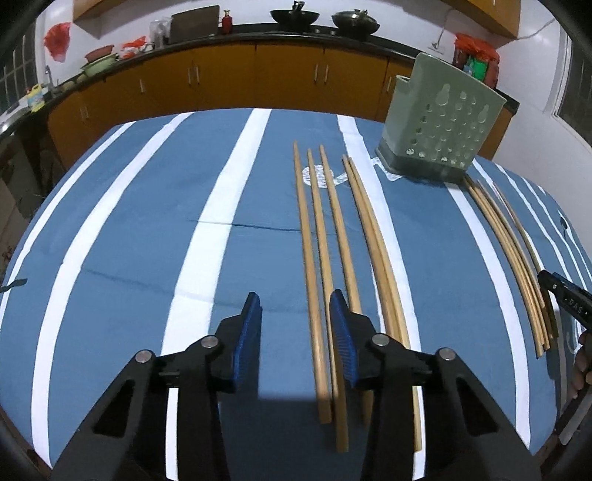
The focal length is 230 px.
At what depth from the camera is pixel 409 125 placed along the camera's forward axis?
193 millimetres

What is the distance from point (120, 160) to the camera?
22.4cm

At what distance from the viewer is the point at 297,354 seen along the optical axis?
0.12 meters

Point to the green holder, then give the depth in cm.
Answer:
(437,122), 18.5 cm

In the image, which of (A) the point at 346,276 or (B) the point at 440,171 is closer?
(A) the point at 346,276

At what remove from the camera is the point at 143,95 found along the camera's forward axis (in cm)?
105.8

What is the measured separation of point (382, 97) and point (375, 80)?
0.12 meters

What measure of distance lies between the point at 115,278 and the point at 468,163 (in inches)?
15.85

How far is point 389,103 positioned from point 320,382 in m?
1.53

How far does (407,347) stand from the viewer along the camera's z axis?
11.8 centimetres

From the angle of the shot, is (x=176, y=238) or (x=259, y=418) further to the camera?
(x=176, y=238)

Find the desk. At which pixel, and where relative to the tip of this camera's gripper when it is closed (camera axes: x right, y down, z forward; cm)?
(129,229), offset (-14.3, -4.4, 2.9)

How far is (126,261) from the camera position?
142 millimetres

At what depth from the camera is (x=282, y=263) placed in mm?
154

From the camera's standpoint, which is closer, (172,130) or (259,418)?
(259,418)

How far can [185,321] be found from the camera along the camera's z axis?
122mm

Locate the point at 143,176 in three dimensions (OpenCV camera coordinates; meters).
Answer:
(-0.166, -0.070, 0.204)

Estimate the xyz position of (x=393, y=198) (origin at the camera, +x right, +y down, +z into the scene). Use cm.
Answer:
(9.7, -4.1, 21.0)

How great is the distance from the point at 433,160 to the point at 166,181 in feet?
0.98
